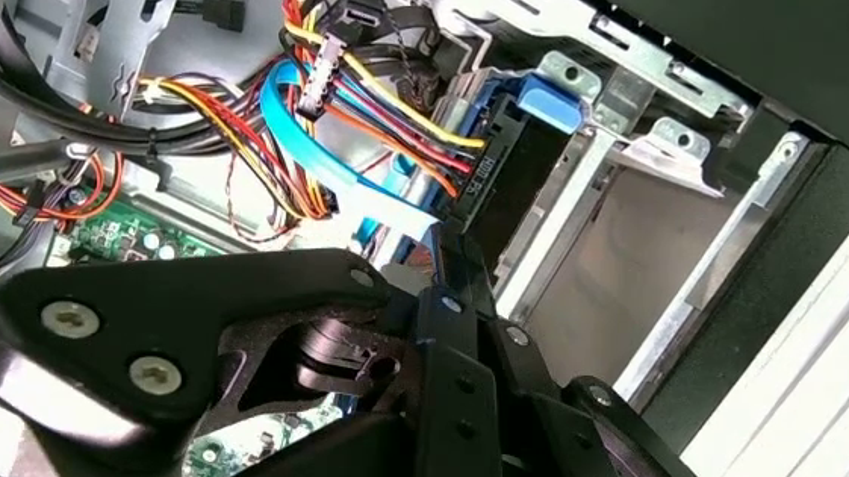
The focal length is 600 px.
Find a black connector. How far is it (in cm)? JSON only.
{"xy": [224, 12], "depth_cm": 28.9}
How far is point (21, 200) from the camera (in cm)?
26.9
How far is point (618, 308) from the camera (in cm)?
24.8
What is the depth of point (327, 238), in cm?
32.1
